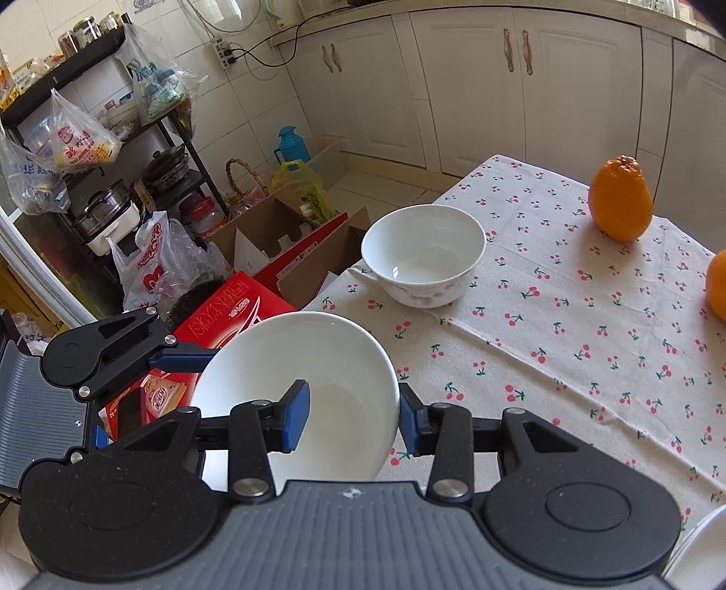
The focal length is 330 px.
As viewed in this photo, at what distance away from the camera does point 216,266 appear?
1.04 meters

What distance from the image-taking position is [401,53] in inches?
37.14

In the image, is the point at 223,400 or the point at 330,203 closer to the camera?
the point at 223,400

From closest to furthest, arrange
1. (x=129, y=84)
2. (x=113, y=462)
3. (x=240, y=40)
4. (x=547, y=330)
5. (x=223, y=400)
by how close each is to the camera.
(x=113, y=462)
(x=223, y=400)
(x=547, y=330)
(x=129, y=84)
(x=240, y=40)

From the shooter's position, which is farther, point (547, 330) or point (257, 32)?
point (257, 32)

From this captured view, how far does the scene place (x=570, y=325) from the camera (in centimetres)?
24.9

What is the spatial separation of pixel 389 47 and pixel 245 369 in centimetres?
128.2

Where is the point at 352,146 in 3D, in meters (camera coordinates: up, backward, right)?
(0.834, -1.566, 0.006)

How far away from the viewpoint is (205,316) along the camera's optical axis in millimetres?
610

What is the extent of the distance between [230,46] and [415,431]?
5.680 ft

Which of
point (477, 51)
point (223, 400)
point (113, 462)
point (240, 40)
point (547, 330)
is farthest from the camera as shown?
point (240, 40)

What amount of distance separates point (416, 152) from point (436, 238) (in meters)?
1.16

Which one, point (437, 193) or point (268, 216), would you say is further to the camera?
point (437, 193)

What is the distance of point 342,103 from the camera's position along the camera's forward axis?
137.0 centimetres

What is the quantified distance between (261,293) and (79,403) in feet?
1.55

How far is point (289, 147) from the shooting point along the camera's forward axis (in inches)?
57.31

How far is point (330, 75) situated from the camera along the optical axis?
49.99 inches

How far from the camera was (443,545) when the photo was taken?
4.2 cm

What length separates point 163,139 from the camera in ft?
4.01

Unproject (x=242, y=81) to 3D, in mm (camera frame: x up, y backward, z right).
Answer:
(1124, -1307, -531)

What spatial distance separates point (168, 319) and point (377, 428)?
94.7 cm

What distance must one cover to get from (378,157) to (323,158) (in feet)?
0.90

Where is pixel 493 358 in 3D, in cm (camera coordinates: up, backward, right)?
(-3.8, -25.4, 11.4)
